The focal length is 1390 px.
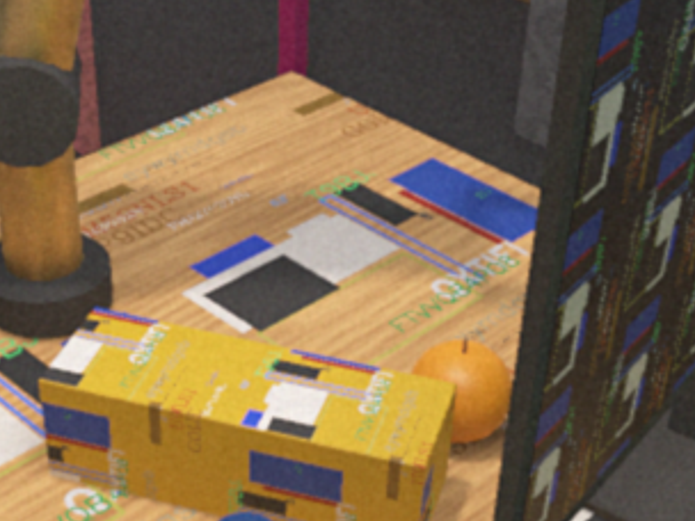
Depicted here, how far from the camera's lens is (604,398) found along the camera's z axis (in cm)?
55.8

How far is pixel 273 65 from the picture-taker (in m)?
2.623

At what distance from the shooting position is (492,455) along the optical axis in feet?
2.611

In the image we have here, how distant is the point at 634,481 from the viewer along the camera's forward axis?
0.768m

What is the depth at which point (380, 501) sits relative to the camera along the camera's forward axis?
2.308 feet

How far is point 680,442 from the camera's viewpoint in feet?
2.617

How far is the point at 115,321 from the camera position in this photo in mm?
775
